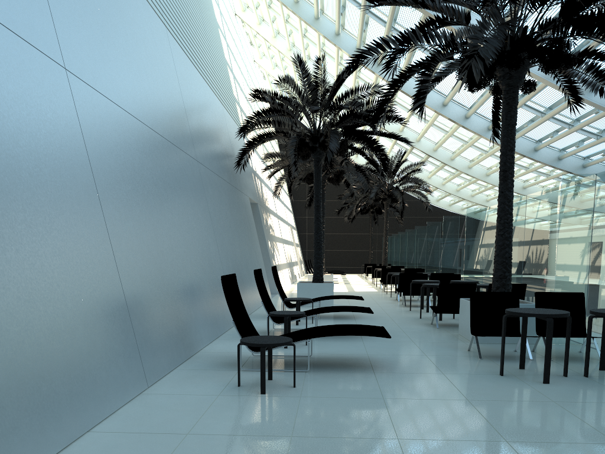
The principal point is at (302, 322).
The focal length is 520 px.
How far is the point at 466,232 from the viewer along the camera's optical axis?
13584 mm

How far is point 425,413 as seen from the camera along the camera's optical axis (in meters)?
4.61

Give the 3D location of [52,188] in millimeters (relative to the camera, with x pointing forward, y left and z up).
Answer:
(4331, 2104, 1126)

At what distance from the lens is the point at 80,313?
172 inches

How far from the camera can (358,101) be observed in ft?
40.3

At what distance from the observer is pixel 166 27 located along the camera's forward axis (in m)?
9.85

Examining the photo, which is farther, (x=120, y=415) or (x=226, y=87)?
(x=226, y=87)

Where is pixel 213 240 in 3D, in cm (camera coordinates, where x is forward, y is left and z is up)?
(997, 172, 159)

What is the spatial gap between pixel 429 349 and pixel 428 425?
3.64 meters

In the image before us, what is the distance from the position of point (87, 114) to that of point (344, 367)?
404cm

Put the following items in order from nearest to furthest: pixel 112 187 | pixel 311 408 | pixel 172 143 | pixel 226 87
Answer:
pixel 311 408 → pixel 112 187 → pixel 172 143 → pixel 226 87

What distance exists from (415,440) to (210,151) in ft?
30.8

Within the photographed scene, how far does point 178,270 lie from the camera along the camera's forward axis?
288 inches

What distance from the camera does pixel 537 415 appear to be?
455 centimetres

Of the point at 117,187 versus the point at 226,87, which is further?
the point at 226,87

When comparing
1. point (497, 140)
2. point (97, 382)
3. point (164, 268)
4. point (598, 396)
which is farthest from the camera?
point (497, 140)

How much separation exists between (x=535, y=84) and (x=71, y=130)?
749cm

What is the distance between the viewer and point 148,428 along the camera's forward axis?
419cm

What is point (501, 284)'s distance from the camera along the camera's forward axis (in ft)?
28.2

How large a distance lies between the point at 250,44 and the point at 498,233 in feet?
90.6

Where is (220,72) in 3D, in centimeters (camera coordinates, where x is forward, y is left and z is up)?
(1569, 251, 763)

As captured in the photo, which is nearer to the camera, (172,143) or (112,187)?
(112,187)

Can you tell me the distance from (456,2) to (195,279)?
21.0ft
